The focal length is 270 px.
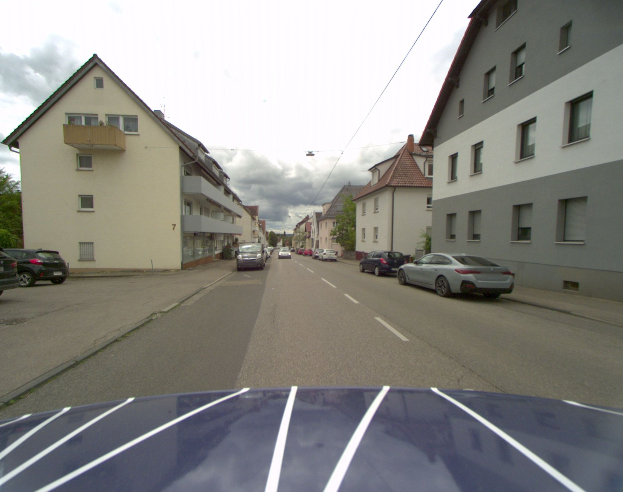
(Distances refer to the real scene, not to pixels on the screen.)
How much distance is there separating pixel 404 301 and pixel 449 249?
8.75 meters

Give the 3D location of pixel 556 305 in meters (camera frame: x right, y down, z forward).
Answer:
(7.19, 1.76, 8.51)

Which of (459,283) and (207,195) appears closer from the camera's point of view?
(459,283)

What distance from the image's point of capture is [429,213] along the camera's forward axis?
24.9 metres

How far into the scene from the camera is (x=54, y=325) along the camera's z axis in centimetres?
538

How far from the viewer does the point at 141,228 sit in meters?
18.4

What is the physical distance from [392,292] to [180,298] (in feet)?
24.6

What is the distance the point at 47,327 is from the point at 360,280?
11788 millimetres

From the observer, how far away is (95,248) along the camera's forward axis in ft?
57.0

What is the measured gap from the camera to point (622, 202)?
26.9ft

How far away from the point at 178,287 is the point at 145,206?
32.3 feet

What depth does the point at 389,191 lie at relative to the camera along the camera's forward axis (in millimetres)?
24347

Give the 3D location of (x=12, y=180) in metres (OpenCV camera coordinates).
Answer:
(-47.45, -10.30, 40.22)

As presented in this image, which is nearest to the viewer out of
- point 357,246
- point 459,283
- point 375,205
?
point 459,283

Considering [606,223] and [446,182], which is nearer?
[606,223]

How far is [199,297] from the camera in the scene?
30.6 feet

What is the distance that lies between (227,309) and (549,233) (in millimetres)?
11326

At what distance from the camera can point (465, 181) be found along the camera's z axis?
14.5 metres

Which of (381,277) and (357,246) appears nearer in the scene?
(381,277)

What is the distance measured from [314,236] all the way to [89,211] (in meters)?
55.3

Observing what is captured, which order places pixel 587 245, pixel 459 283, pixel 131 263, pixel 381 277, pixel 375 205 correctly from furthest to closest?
pixel 375 205 → pixel 131 263 → pixel 381 277 → pixel 587 245 → pixel 459 283

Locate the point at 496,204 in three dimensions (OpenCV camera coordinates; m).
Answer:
(8.06, -1.82, 12.58)

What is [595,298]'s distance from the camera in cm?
883
